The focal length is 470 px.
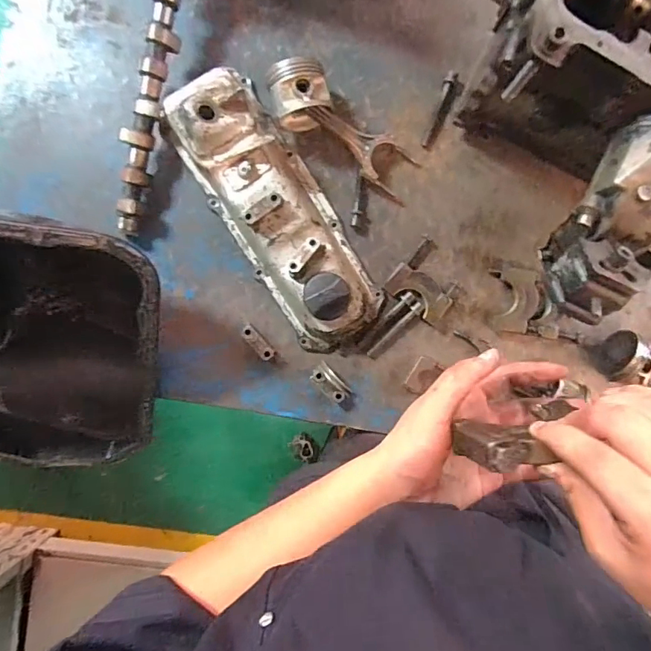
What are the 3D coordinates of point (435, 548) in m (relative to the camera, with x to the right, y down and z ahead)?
(0.071, 0.144, 0.293)

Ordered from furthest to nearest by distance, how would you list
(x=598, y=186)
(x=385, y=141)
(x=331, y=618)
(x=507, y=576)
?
(x=385, y=141) > (x=598, y=186) > (x=507, y=576) > (x=331, y=618)

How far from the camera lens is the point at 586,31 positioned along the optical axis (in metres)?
0.394

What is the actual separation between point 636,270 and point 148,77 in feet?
2.092

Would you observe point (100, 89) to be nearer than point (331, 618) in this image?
No

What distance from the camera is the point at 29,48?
2.263 feet

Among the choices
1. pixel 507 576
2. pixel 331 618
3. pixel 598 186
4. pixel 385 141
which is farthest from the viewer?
pixel 385 141

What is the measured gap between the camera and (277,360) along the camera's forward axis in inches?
27.94

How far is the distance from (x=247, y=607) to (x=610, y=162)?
50.1 cm

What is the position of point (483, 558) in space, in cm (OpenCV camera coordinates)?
(10.7, 15.9, 30.7)

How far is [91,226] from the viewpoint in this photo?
0.747 meters

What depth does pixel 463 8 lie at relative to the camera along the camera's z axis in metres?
0.668

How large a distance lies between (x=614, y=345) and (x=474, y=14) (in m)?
0.519

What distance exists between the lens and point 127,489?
4.866ft

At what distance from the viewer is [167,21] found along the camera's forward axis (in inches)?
24.81

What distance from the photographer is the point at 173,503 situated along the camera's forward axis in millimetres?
1501

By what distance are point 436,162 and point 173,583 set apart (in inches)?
24.28

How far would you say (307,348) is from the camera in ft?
2.297

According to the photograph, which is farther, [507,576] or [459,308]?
[459,308]

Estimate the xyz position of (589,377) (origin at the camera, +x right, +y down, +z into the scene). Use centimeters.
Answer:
(41.5, 8.2, 70.3)

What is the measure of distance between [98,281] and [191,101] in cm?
31.2

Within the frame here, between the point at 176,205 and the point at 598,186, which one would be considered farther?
the point at 176,205

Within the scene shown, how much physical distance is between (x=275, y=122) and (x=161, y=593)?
1.966 feet
